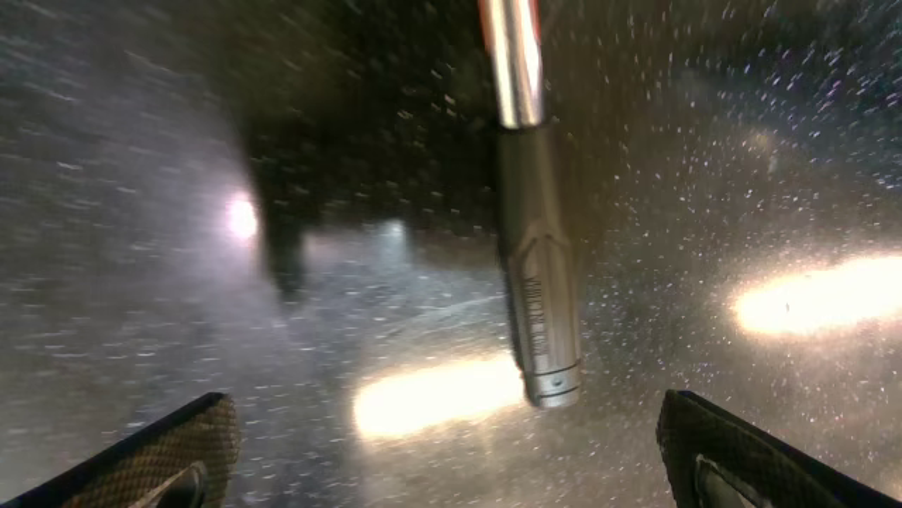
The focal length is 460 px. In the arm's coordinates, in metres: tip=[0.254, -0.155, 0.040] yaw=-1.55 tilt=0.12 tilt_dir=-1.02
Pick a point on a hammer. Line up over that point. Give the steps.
Hammer: pixel (536, 268)
Going straight down, the gripper lands at: (438, 303)
Error right in the picture ~ 0.026 m
Error up in the picture ~ 0.013 m
Picture right, in the arm's axes = (cos(yaw), sin(yaw)) = (cos(-1.55), sin(-1.55)) = (0.021, -1.000)
Picture up, in the arm's axes = (-sin(yaw), cos(yaw)) = (1.000, 0.021)
Move = error right * picture right + error up * picture up = 0.026 * (0.021, -1.000) + 0.013 * (1.000, 0.021) = (0.014, -0.026) m
New position = tip + move = (0.254, -0.155) + (0.014, -0.026) = (0.268, -0.181) m
Length of the move = sqrt(0.014**2 + (-0.026)**2) = 0.030 m
Lined up already (within 0.02 m)? 0.030 >= 0.02, so no
